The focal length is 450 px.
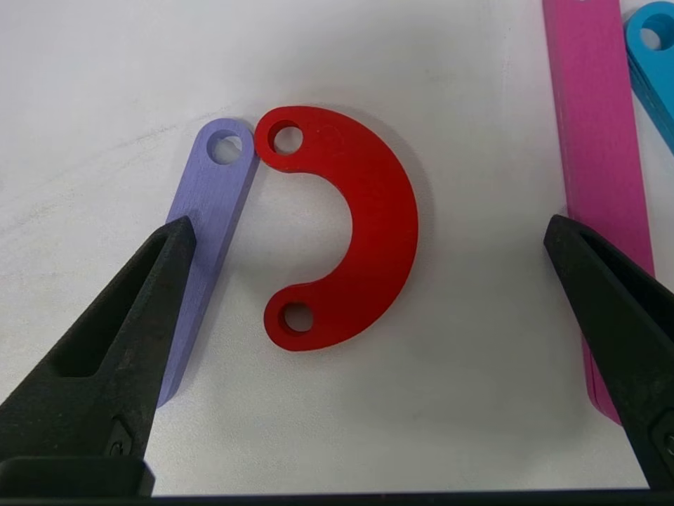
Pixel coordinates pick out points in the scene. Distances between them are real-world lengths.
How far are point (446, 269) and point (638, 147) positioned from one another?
0.061 metres

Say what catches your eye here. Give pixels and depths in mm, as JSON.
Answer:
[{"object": "purple bar", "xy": [207, 232], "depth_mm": 129}]

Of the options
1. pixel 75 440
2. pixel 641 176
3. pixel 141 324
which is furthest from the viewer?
pixel 641 176

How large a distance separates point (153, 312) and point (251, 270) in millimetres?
45

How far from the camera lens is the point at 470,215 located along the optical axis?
131 mm

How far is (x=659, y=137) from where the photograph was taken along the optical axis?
5.01 inches

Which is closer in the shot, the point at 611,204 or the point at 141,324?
the point at 141,324

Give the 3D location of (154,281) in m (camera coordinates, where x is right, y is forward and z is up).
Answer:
(-0.037, 0.092, -0.006)

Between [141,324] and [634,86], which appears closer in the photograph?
[141,324]

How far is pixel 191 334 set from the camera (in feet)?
0.427

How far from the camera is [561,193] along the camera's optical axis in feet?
0.423

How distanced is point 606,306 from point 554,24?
83 mm

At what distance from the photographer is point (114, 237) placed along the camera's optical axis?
13.8cm

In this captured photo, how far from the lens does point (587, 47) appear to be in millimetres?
123

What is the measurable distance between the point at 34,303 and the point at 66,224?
0.026 metres

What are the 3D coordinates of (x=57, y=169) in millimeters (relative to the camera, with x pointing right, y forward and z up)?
(-87, 140, 26)

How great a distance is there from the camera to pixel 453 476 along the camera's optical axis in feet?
0.420

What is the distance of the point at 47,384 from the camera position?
7.1 centimetres
